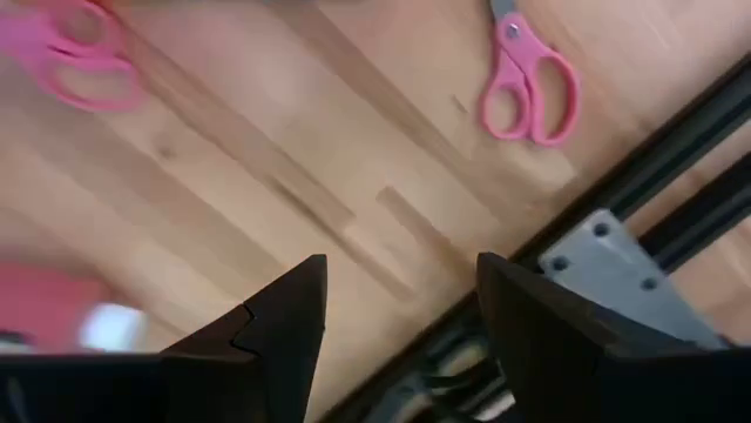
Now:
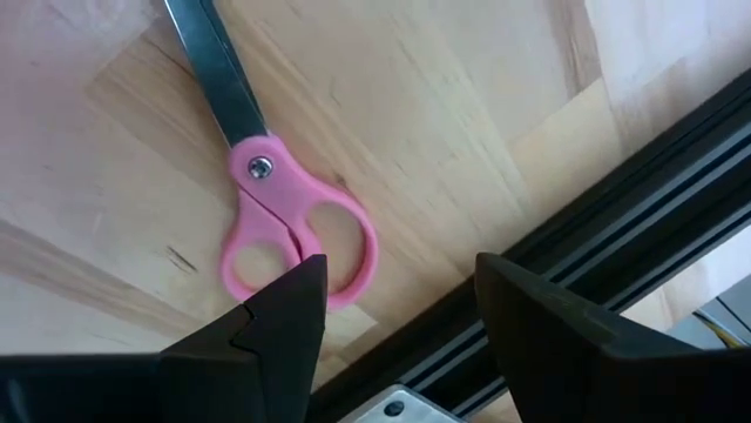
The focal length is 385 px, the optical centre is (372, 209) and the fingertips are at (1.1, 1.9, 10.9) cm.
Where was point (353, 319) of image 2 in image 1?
[561, 167]
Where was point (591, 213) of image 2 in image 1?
out of view
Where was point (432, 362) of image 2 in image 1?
[629, 191]
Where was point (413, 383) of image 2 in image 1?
[616, 210]
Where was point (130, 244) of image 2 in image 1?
[435, 93]
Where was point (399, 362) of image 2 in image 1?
[597, 198]
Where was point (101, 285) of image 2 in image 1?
[414, 121]
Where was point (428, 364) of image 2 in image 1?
[627, 193]
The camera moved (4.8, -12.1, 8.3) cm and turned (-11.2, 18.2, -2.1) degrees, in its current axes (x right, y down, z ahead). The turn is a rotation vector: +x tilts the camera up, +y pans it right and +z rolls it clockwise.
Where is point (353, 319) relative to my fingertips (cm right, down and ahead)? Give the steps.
Match in image 1: (561, 167)
Lens distortion: small
Corrected for the turn = (561, 167) rotated by (11.2, -18.2, 2.1) degrees = (432, 100)
Shift in y = 100 - 319 = -219 px
Pixels from centre = 100 - 209 = -109 px
Depth = (focal length * move down - pixels from centre * move ahead) / shift = (385 * (-12.1) - (-109) * 8.3) / (-219) = (-4658.5 - (-904.7)) / (-219) = -3753.8 / (-219) = 17.1 cm
Right of the camera = (x - centre x) * depth / focal length = (353 - 372) * 17.1 / 385 = -0.8 cm
Down from the camera = (y - centre y) * depth / focal length = (319 - 209) * 17.1 / 385 = 4.9 cm
Offset = (right, down, depth) - fingertips = (-0.8, 4.9, 17.1) - (1.1, 1.9, 10.9) = (-1.9, 3.0, 6.2) cm
If I closed now, would that point be between the fingertips? no
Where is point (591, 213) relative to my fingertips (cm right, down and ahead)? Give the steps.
Match in image 1: out of view, so can't triangulate
Depth ~ 16.7 cm
Right of the camera = (x - centre x) * depth / focal length = (591 - 372) * 16.7 / 385 = 9.5 cm
Down from the camera = (y - centre y) * depth / focal length = (213 - 209) * 16.7 / 385 = 0.2 cm
Offset = (right, down, depth) - fingertips = (9.5, 0.2, 16.7) - (1.1, 1.9, 10.9) = (8.4, -1.7, 5.8) cm
If I closed now, would that point be between the fingertips? no
